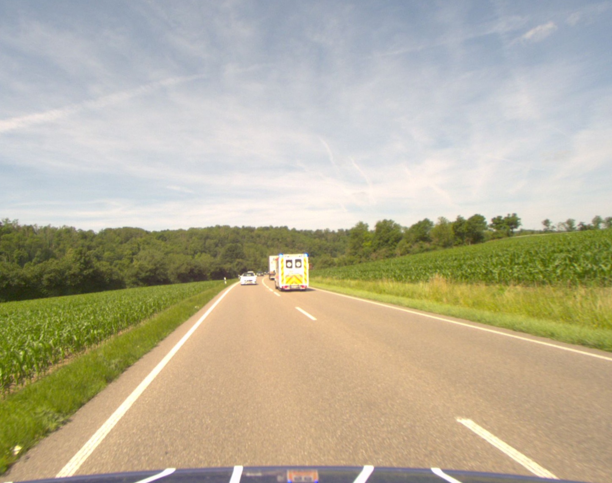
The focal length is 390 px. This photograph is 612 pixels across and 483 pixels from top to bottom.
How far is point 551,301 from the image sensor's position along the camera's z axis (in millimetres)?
12178

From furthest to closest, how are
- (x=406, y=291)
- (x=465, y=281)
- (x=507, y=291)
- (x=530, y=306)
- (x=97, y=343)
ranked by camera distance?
1. (x=406, y=291)
2. (x=465, y=281)
3. (x=507, y=291)
4. (x=530, y=306)
5. (x=97, y=343)

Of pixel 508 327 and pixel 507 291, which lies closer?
pixel 508 327

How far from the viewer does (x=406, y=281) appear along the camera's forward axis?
26607 millimetres

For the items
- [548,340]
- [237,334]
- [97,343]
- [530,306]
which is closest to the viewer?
[548,340]

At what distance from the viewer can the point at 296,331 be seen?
1017 centimetres

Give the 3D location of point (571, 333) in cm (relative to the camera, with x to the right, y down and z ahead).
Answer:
(550, 200, 922)

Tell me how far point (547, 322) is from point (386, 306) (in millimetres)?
6112

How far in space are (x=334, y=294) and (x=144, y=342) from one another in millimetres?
17727

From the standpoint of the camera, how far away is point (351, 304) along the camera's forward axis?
1798 cm

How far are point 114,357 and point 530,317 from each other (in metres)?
11.3

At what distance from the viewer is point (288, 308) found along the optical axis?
16.3 metres

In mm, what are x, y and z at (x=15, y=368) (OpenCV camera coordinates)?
(-6090, 2627, 6950)

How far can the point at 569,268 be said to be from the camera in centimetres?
1646

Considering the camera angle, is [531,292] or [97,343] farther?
[531,292]

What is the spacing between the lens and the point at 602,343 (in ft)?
25.8

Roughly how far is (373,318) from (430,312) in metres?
2.05

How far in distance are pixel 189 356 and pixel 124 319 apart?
1080cm

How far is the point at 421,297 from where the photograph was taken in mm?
18919

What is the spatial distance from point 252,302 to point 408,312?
8.04 metres

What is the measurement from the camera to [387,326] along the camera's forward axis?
1118cm

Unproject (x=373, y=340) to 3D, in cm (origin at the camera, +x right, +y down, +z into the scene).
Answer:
(144, 226, 896)

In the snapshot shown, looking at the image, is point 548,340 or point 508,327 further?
point 508,327
